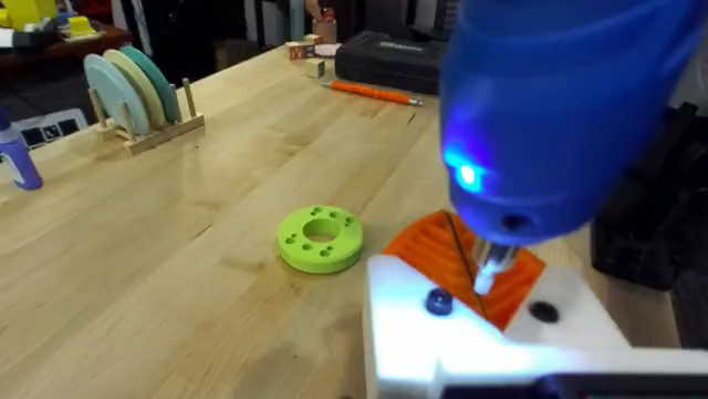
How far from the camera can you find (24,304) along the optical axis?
1.145 feet

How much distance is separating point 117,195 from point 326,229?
0.854 ft

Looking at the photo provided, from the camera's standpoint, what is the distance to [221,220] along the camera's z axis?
45.0cm

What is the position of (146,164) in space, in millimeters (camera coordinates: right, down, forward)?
(-272, -52, 535)

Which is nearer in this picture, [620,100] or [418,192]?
[620,100]

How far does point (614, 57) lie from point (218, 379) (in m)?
0.312

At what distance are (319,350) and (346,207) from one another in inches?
7.57

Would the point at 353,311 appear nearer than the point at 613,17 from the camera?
No

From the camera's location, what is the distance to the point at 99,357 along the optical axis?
311mm

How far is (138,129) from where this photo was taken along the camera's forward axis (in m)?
0.551

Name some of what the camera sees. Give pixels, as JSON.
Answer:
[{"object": "white holder", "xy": [486, 339]}]

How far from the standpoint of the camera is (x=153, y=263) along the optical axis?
39.3 cm

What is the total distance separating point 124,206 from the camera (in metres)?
0.462

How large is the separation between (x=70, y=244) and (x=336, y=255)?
0.894ft

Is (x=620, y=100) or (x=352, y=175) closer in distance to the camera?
(x=620, y=100)

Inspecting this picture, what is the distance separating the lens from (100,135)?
585 mm

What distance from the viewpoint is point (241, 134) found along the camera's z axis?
0.613 m

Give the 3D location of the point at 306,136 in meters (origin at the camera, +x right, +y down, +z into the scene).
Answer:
(-0.068, -0.102, 0.619)
